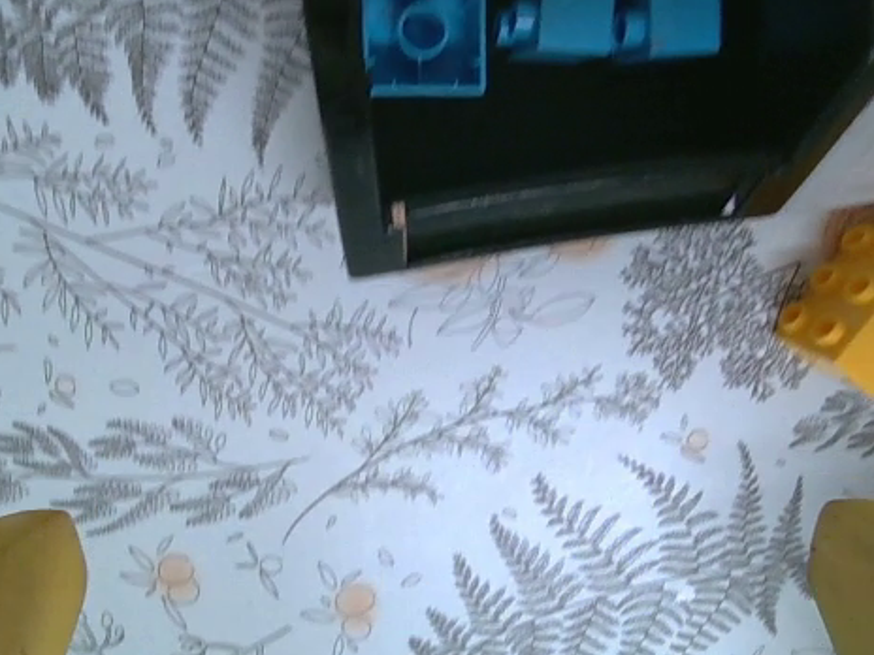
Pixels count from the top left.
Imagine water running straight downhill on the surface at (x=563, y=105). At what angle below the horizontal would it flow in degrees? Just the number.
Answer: 2
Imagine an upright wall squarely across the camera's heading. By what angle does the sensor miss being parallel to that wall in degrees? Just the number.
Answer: 73
